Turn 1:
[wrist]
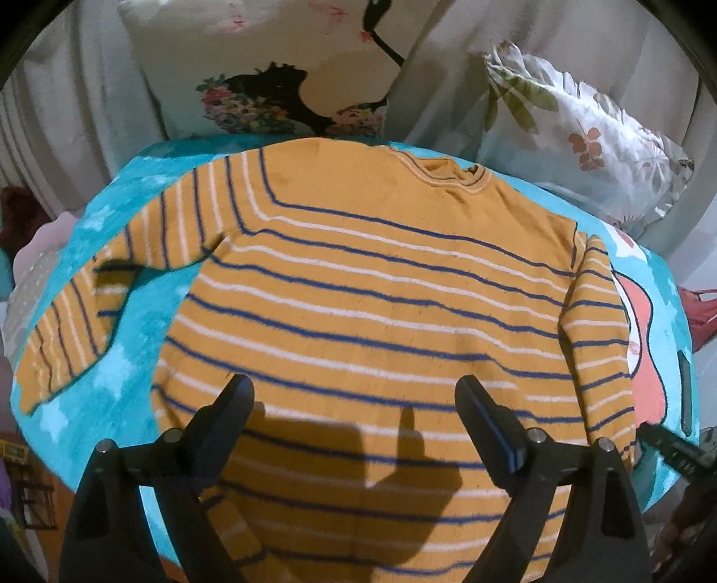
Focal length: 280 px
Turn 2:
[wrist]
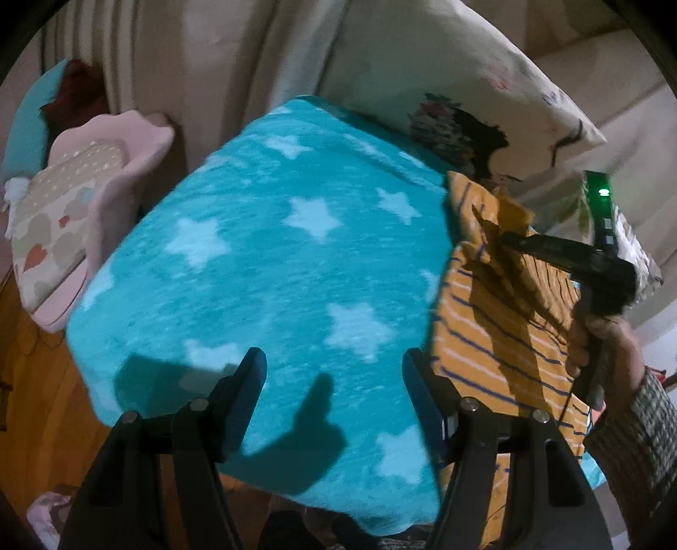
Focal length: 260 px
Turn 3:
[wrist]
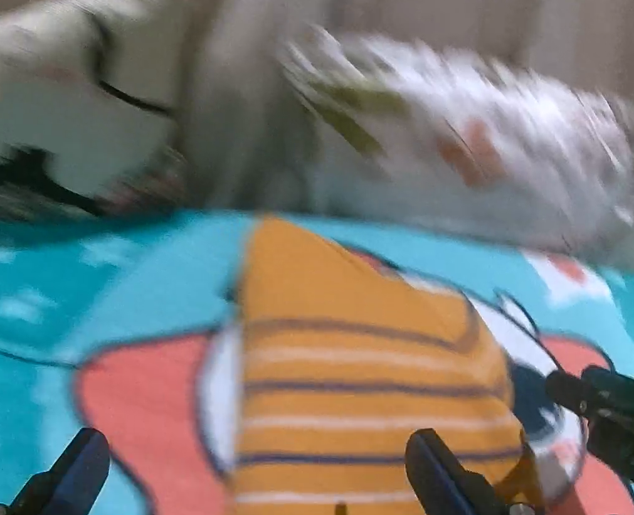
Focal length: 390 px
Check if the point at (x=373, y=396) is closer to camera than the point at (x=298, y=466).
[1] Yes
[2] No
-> 2
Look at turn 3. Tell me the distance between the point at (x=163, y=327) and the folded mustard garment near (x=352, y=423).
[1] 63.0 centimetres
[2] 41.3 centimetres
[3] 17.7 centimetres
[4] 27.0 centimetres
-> 3
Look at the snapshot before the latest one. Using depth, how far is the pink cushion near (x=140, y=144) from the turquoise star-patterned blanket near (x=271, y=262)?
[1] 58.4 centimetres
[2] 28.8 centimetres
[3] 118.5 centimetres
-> 1
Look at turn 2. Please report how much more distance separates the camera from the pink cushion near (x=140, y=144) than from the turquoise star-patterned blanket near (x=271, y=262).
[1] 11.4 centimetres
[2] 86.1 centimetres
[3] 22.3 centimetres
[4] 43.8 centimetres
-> 3
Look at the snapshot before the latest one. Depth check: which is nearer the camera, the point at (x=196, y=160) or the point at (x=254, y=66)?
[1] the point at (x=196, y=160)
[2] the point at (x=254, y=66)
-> 2
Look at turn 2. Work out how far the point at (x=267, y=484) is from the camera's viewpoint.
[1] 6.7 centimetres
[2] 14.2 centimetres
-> 2
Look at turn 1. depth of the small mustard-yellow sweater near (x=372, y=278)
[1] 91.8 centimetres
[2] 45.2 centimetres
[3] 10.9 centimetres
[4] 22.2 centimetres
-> 4
